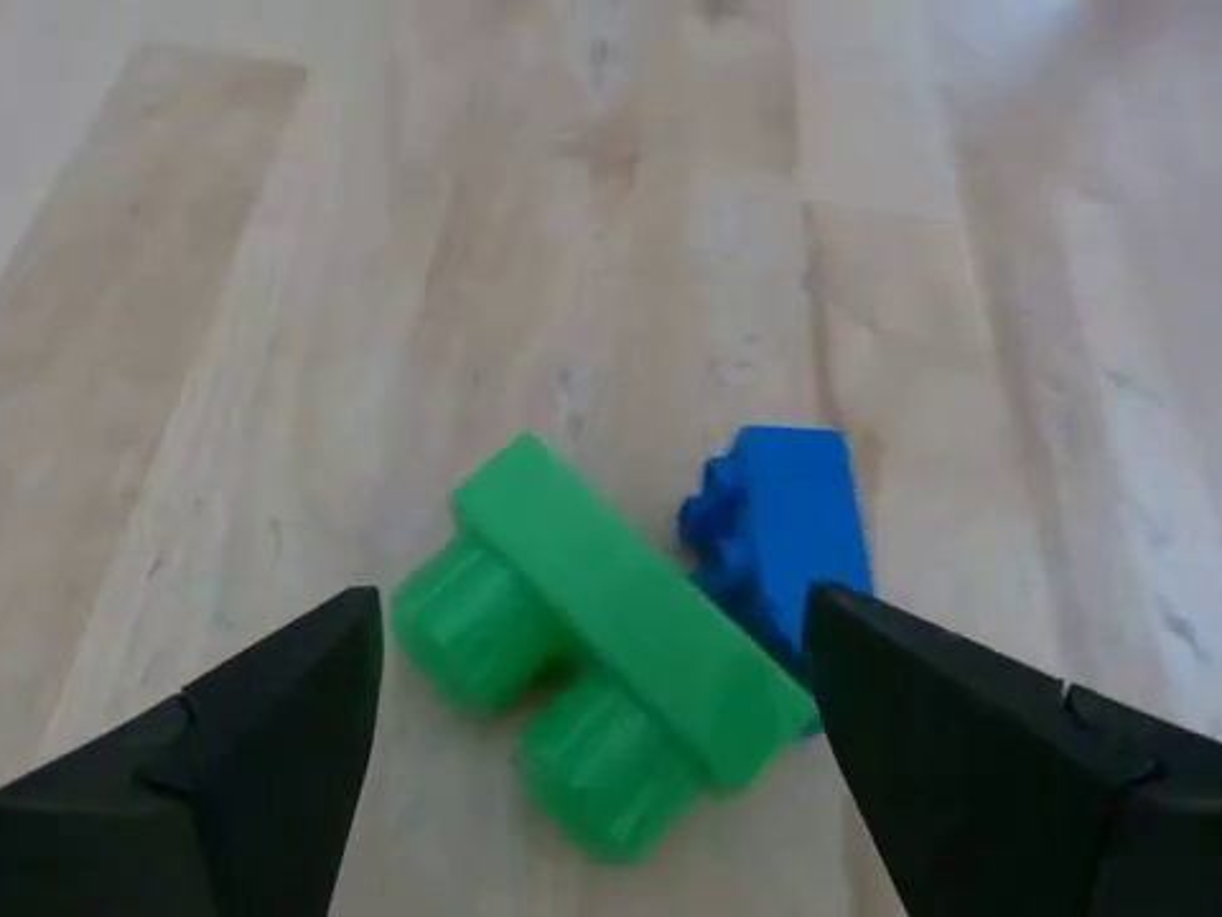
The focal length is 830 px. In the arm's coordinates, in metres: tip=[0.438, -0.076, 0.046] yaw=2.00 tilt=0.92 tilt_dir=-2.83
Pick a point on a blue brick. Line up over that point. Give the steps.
Blue brick: pixel (787, 533)
Where the gripper would land: (544, 691)
Offset right in the image ~ 0.036 m
Offset up in the image ~ 0.020 m
Image right, in the arm's axes = (cos(yaw), sin(yaw)) = (cos(2.00), sin(2.00)) = (-0.416, 0.909)
Image up, in the arm's axes = (-sin(yaw), cos(yaw)) = (-0.909, -0.416)
Move = offset right * image right + offset up * image up = 0.036 * (-0.416, 0.909) + 0.020 * (-0.909, -0.416) = (-0.033, 0.024) m
New position = tip + move = (0.438, -0.076) + (-0.033, 0.024) = (0.405, -0.052) m
Distance to move = sqrt((-0.033)**2 + 0.024**2) = 0.041 m
Lined up to begin with (within 0.02 m)? 0.041 >= 0.02, so no
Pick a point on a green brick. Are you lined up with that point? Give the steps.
Green brick: pixel (581, 648)
Where the gripper would land: (544, 691)
Offset right in the image ~ 0.004 m
Offset up in the image ~ 0.004 m
Image right, in the arm's axes = (cos(yaw), sin(yaw)) = (cos(2.00), sin(2.00)) = (-0.416, 0.909)
Image up, in the arm's axes = (-sin(yaw), cos(yaw)) = (-0.909, -0.416)
Move = offset right * image right + offset up * image up = 0.004 * (-0.416, 0.909) + 0.004 * (-0.909, -0.416) = (-0.005, 0.002) m
New position = tip + move = (0.438, -0.076) + (-0.005, 0.002) = (0.433, -0.074) m
Distance to move = sqrt((-0.005)**2 + 0.002**2) = 0.005 m
Lined up (within 0.02 m)? 0.005 < 0.02, so yes
